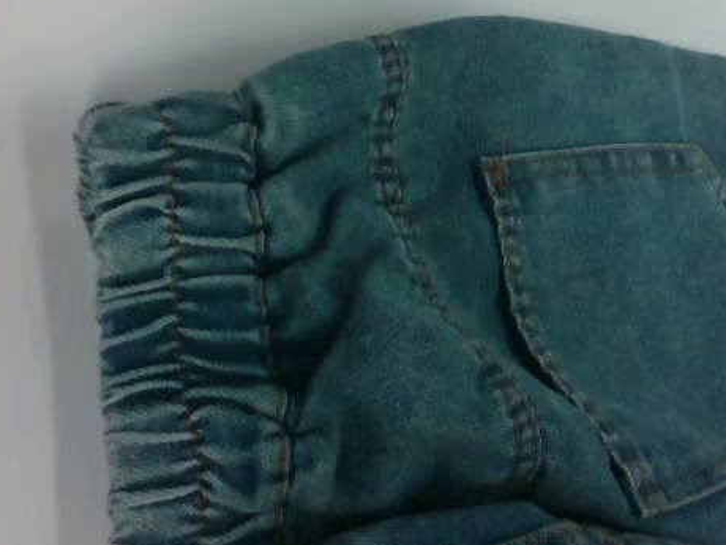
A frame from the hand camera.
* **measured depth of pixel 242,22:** 10.3 inches.
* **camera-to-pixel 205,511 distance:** 8.2 inches.
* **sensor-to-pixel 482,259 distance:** 11.2 inches.
